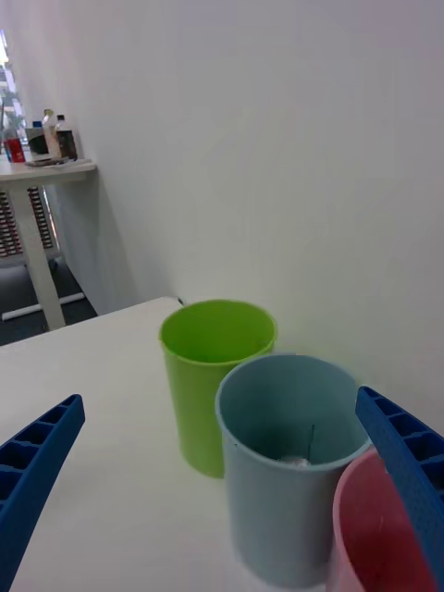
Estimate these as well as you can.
camera-nearest of the point at (213, 480) and the point at (161, 34):
The point at (213, 480)
depth at the point at (199, 117):
72.4 cm
the point at (317, 398) depth from viewpoint:
45.4 cm
the point at (166, 532) z-depth:
47.9 cm
sensor-to-point at (112, 119) distance:
116.8 cm
depth reading for the point at (69, 270):
330.6 cm
distance the point at (199, 117) to the point at (166, 532):
71.9 cm
